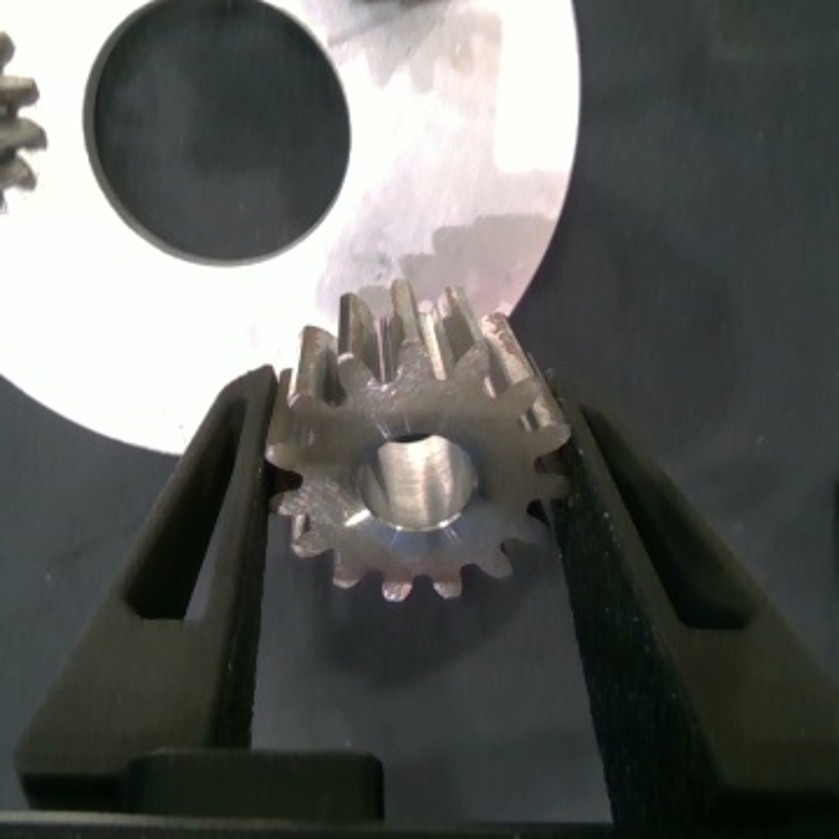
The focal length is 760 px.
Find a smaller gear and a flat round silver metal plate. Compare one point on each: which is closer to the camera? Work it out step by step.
Smaller gear: at (418, 467), depth: about 11.3 cm
Flat round silver metal plate: at (483, 161), depth: about 14.9 cm
Compare the depths: 11.3 < 14.9
Closer: smaller gear
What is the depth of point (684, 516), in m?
0.09
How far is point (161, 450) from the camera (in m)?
0.18
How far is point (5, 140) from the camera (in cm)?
13.0
